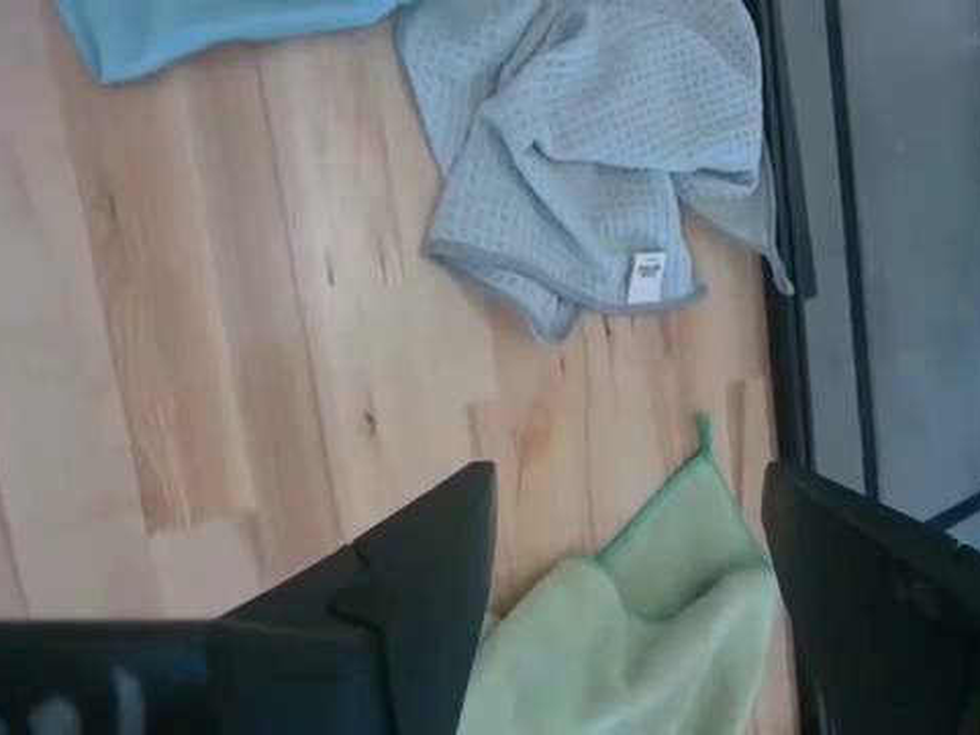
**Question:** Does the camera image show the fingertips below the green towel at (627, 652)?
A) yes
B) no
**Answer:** B)

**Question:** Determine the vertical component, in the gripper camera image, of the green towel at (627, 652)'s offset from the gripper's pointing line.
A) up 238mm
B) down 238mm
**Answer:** B)

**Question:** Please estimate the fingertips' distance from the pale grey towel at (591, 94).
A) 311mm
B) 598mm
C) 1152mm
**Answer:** A)

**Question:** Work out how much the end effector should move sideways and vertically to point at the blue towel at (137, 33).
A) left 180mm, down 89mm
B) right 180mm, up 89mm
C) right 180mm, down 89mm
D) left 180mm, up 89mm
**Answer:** D)

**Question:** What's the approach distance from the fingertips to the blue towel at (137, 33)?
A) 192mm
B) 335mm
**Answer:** A)

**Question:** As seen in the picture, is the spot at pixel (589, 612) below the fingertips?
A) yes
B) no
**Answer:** A)

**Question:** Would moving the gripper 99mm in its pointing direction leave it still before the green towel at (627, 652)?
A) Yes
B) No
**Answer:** A)

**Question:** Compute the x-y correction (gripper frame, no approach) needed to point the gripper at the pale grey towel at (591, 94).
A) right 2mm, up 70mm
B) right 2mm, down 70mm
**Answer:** A)

